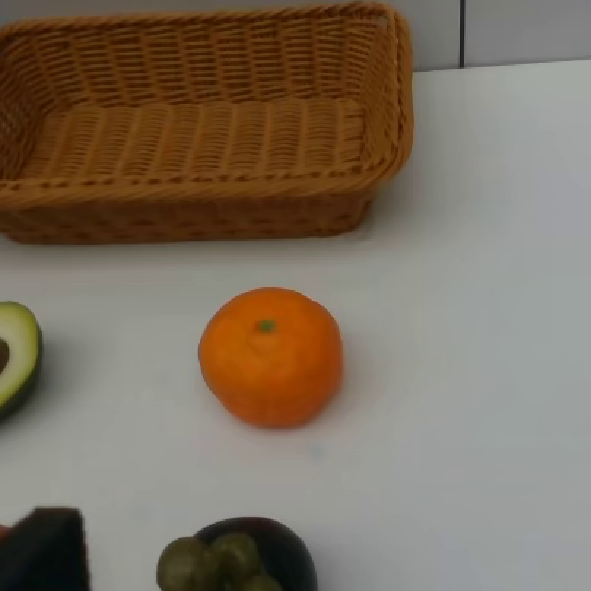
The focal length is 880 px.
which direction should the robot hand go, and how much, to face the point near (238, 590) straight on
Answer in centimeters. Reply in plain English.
4.7 cm left and 15.3 cm down to line up with the point near (238, 590).
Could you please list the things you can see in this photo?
Wicker basket, orange fruit, halved avocado, dark bowl with green round items, dark gripper part
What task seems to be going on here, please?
Possibly picking up food items, perhaps to place in the basket
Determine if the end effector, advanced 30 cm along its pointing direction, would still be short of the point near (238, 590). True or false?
False
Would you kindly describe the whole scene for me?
An empty brown wicker basket sits at the back of a white surface, with an orange citrus fruit in front of it. A cut avocado is partly visible at the left edge, and a dark, rounded object with green round items is at the bottom. Part of a dark object, likely the gripper, shows in the lower left corner.
